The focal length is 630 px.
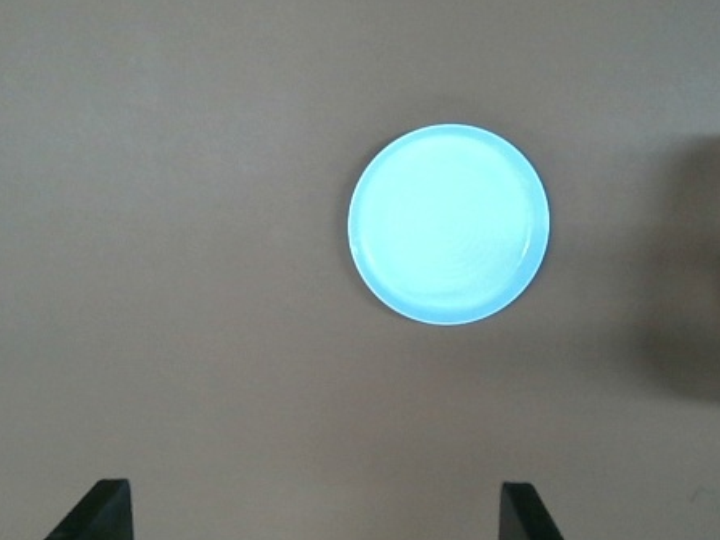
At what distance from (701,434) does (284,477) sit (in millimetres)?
422

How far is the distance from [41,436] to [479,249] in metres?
0.487

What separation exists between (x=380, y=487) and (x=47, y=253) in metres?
0.410

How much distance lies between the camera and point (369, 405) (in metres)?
0.625

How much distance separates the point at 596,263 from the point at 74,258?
0.510 m

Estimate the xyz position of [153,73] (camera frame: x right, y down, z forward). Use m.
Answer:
(-0.195, -0.185, 0.588)

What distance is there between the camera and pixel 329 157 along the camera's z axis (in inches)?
23.38

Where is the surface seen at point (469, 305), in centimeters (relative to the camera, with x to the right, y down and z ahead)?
(10.5, 3.4, 59.8)

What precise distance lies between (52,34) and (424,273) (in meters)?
0.418

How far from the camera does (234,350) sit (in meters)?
0.622

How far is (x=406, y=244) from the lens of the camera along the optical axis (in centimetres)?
59.7

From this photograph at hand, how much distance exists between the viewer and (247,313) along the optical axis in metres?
0.616

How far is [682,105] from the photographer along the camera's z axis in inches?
22.75

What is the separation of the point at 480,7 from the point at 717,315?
37.0cm

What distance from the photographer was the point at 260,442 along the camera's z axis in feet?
2.080

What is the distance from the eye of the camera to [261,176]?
1.963 feet

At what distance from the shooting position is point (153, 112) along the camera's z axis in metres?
0.593

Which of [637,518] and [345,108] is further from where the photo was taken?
[637,518]

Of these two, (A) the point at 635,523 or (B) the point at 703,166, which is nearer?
(B) the point at 703,166

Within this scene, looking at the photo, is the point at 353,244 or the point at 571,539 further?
the point at 571,539

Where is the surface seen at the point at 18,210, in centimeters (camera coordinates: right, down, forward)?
(-33.6, -5.8, 61.0)
